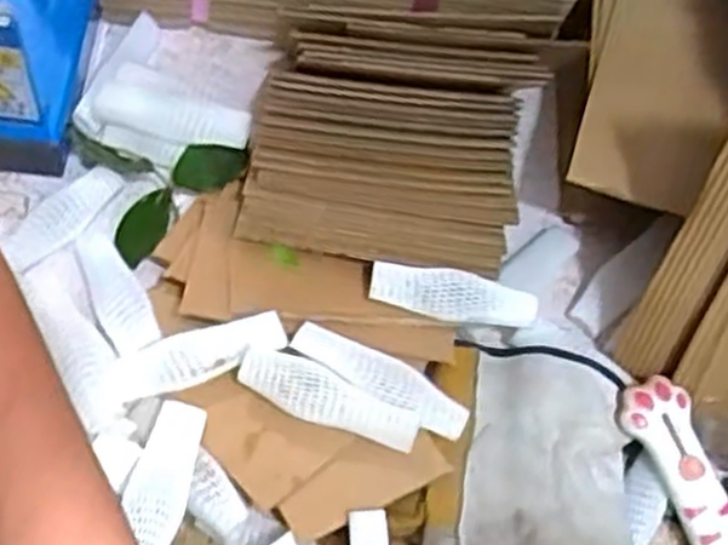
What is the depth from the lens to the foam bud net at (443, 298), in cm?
48.7
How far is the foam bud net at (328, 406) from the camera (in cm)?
44.8
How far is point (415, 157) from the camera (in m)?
0.504
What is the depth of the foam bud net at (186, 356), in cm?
46.3
